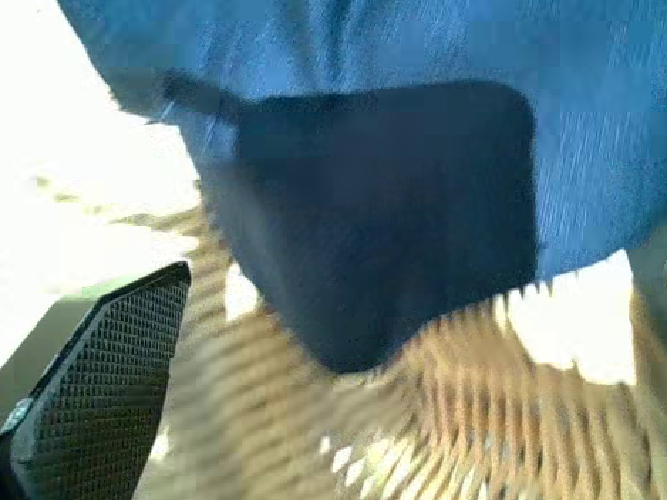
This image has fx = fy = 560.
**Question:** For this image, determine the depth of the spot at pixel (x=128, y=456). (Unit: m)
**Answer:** 0.084 metres

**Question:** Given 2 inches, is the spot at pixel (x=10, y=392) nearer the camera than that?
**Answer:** nope

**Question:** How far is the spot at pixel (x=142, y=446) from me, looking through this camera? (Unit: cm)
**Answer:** 8.8 centimetres

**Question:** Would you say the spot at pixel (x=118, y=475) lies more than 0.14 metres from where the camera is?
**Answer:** nope

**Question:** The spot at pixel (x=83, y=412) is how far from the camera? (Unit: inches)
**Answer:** 2.9 inches

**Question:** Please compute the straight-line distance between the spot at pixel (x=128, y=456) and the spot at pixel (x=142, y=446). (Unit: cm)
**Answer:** 0.4 centimetres

